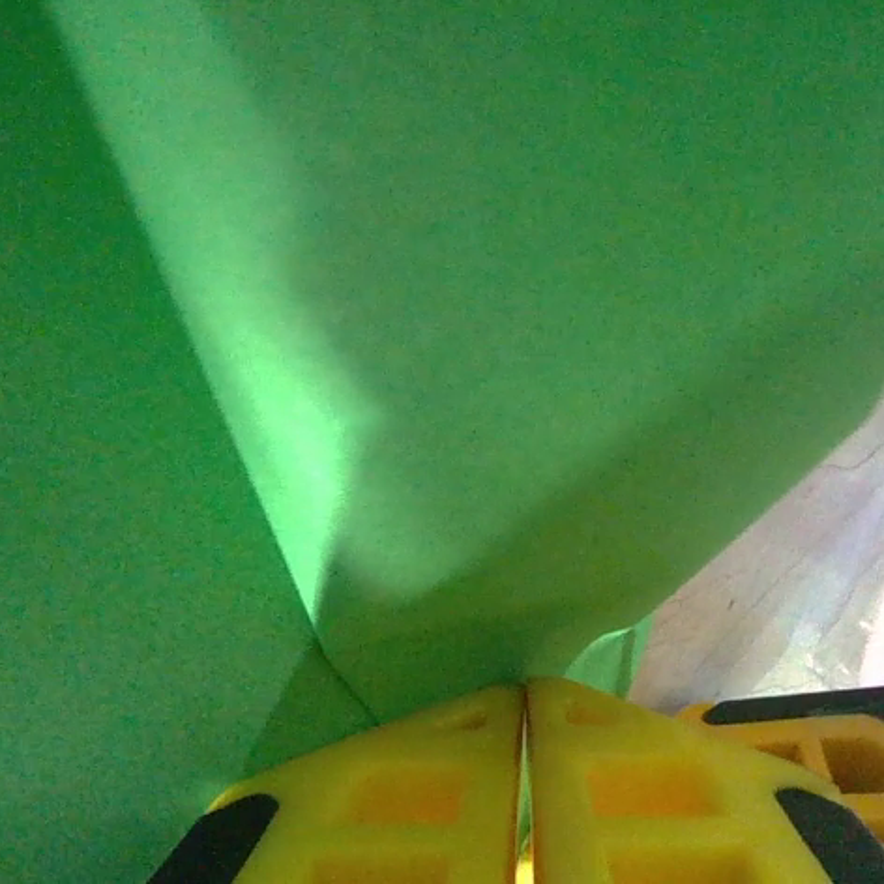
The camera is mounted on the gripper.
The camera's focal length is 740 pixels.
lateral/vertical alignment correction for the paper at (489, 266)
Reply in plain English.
Approximately 0.3 cm to the left and 5.9 cm up.
